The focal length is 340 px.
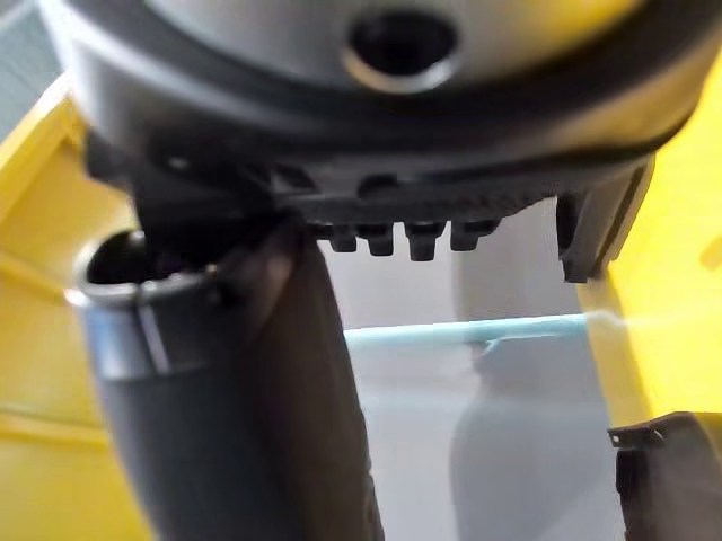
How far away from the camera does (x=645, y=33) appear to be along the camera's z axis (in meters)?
0.039

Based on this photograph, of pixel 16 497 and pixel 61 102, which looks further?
pixel 61 102

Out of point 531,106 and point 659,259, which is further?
point 659,259

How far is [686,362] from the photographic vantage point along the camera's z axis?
0.244 ft

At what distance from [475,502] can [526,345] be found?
0.060 metres

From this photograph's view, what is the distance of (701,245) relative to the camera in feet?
0.319

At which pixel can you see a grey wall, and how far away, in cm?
[530,441], 12.3 cm

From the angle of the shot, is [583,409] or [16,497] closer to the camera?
[16,497]

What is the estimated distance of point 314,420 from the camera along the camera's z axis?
6.0 centimetres

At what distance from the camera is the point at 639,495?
0.084 metres

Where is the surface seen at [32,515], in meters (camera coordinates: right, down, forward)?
(-0.078, 0.056, 0.077)

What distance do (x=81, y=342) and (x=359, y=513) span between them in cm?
7.9

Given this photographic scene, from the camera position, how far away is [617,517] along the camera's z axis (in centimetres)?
10.6

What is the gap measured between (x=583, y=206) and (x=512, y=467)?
92mm

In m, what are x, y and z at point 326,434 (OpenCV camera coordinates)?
(-0.008, 0.029, 0.063)

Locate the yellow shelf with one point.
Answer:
[45,283]

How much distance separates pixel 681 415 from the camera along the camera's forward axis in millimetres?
72

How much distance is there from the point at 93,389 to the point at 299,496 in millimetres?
109

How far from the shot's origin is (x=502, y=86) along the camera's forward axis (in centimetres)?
4.2
